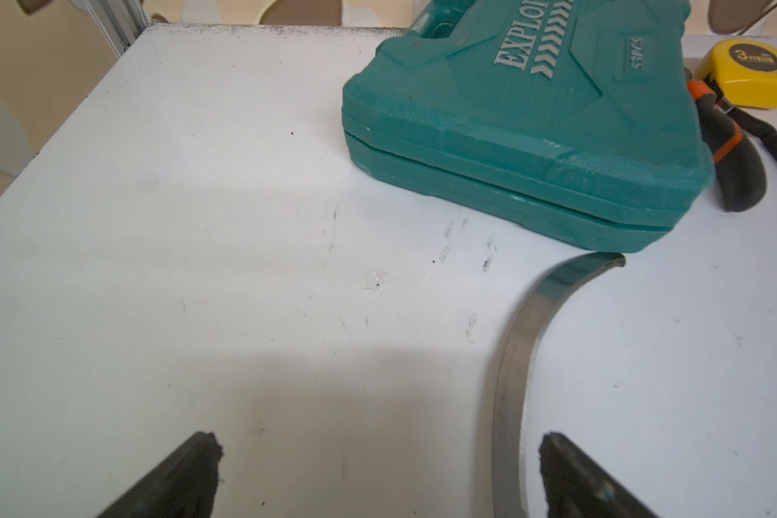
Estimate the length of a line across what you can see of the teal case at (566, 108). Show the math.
True span ≈ 18.8 cm
Opposite edges: (342, 94), (697, 117)
Span in pixels = √((697 − 342)² + (117 − 94)²) = 356 px
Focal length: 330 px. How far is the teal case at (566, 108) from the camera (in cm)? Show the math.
Distance from the camera = focal length × true span ÷ span in pixels = 330 × 18.8 ÷ 356 = 17.4 cm
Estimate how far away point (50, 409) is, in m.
0.15
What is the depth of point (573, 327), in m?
0.17
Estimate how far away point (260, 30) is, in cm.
34.2
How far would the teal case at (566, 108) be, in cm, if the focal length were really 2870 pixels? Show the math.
Distance from the camera = focal length × true span ÷ span in pixels = 2870 × 18.8 ÷ 356 = 151.6 cm
